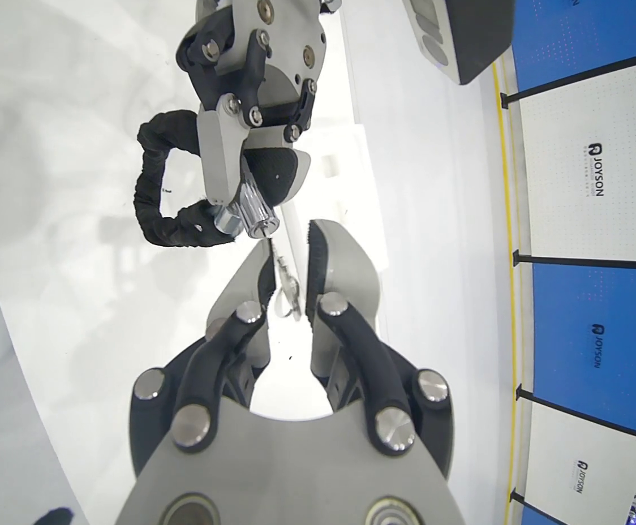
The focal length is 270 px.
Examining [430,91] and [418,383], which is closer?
[418,383]

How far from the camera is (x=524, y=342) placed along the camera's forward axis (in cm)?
289.2

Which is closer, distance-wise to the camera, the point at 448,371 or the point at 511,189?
the point at 448,371

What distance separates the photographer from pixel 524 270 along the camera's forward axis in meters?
2.679

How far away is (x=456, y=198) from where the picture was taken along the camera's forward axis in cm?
196.1

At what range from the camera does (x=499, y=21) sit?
0.333ft

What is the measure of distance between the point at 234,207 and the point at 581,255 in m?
3.110

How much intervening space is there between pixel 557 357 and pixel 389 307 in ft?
7.435

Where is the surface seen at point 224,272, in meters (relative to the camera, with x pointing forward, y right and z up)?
(0.427, -0.153, -0.016)

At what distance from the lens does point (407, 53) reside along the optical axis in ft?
5.039

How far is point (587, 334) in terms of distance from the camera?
7.817ft

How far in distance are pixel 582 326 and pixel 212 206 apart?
3.348 metres

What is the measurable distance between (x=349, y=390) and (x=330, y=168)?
0.467m

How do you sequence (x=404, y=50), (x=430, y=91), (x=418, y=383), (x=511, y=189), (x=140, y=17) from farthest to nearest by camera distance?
1. (x=511, y=189)
2. (x=430, y=91)
3. (x=404, y=50)
4. (x=140, y=17)
5. (x=418, y=383)

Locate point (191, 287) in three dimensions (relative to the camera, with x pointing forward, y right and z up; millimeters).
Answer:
(399, -194, -37)

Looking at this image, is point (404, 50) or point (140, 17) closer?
point (140, 17)

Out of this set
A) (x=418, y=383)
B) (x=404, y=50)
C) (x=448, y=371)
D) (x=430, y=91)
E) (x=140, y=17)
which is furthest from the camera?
(x=448, y=371)

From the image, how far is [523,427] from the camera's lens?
3.053 m

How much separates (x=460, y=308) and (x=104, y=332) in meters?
2.226

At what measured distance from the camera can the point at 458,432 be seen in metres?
2.212

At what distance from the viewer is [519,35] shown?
7.088 ft

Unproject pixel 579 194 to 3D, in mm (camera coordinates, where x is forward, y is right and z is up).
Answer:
(2170, 2170, 556)

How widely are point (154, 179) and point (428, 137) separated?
74.90 inches
